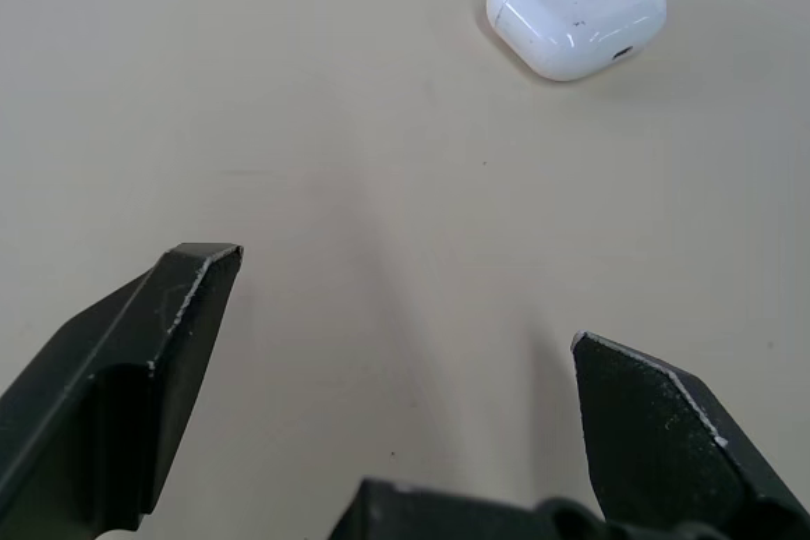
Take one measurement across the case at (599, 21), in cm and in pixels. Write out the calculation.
Real span ≈ 4.7 cm
Edge pixels: (488, 21), (664, 21)
Span in the image = 664 - 488 = 176 px
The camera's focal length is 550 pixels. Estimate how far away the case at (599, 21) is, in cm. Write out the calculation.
Distance from the camera = focal length × real span / span in the image = 550 × 4.7 / 176 = 14.7 cm
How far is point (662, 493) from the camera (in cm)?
7.6
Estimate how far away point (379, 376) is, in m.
0.11
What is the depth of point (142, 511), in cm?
6.8
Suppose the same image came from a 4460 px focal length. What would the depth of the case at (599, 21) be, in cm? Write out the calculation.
Distance from the camera = focal length × real span / span in the image = 4460 × 4.7 / 176 = 119.1 cm
